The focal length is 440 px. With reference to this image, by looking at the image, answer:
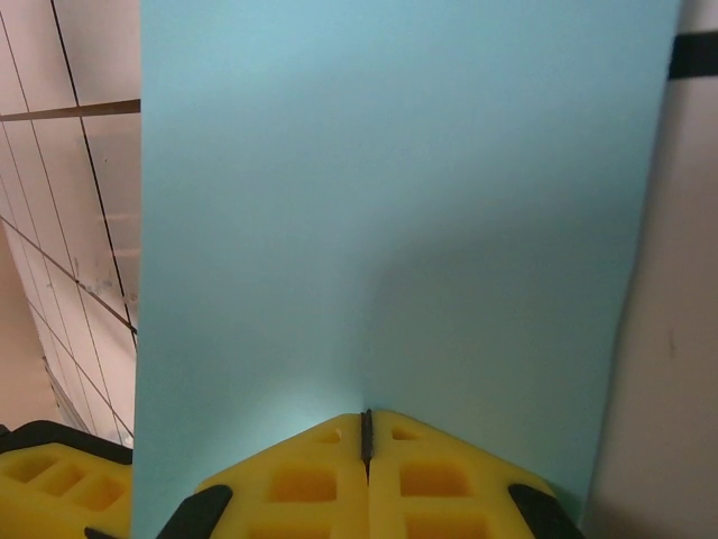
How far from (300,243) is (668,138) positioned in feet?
0.20

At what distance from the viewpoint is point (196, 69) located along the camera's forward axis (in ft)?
0.30

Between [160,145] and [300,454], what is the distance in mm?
74

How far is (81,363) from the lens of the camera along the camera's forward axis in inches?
14.46

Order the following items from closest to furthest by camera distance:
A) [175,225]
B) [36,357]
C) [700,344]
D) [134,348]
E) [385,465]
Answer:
[700,344]
[385,465]
[175,225]
[134,348]
[36,357]

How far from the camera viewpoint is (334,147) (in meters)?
0.08

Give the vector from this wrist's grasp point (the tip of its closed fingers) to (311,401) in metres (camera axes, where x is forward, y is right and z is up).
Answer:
(0.006, -0.013, 0.006)

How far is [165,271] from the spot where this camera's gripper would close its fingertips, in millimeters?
62

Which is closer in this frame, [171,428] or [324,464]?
[324,464]

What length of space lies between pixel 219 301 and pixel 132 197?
87 mm

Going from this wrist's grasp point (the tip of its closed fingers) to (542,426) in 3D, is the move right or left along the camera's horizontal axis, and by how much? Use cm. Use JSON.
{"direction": "right", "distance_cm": 2.5}

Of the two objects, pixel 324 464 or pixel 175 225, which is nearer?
pixel 324 464

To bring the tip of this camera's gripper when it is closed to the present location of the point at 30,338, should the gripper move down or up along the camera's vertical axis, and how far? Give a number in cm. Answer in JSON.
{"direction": "down", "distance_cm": 4.7}

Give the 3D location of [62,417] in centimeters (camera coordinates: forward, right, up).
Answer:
(60.7, -41.0, -19.7)

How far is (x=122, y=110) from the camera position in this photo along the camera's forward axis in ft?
0.48

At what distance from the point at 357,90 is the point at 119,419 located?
0.32 meters

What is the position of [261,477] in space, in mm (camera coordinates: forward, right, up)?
(66, -14, -30)

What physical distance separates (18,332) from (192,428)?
0.58m

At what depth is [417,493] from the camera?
0.235 ft

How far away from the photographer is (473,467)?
6.7 centimetres

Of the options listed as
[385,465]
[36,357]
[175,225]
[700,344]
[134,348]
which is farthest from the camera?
[36,357]

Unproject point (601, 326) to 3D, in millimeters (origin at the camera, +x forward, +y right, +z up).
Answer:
(55, 30, -6)

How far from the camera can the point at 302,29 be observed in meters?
0.07

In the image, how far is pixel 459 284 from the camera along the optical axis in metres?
0.07

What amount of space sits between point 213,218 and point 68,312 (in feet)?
1.01

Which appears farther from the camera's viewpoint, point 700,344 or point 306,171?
point 306,171

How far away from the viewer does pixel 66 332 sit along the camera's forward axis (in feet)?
1.23
